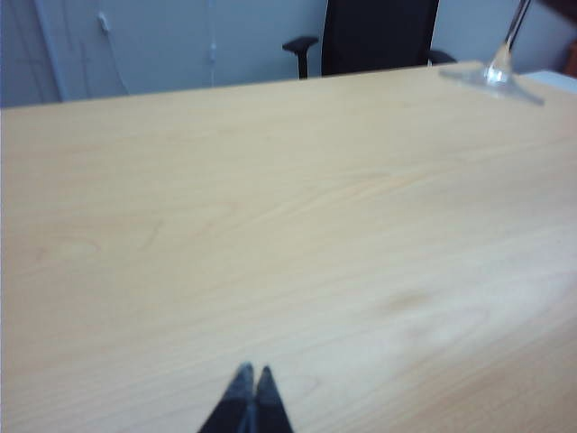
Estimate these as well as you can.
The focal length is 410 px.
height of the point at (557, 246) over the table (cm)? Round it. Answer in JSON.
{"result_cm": 0}
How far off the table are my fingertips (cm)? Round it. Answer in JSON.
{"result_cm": 13}
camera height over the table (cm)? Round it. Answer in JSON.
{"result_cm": 22}
